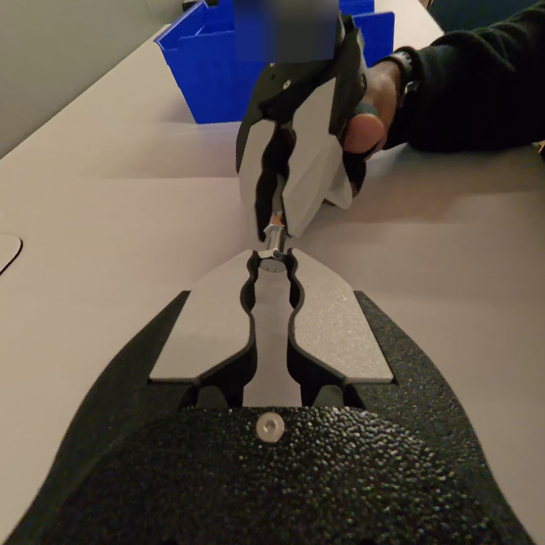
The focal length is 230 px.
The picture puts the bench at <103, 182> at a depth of 31.1 centimeters.
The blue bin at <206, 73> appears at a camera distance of 30.3 centimeters.
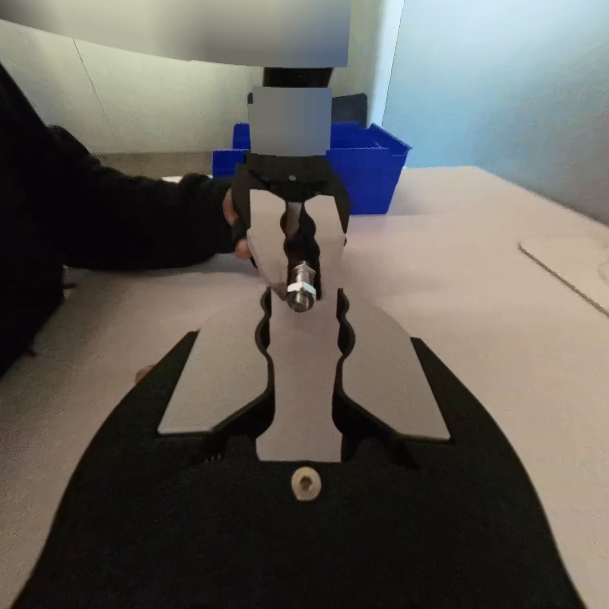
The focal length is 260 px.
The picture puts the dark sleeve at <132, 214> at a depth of 28.7 centimeters.
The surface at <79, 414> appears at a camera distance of 18.7 centimeters.
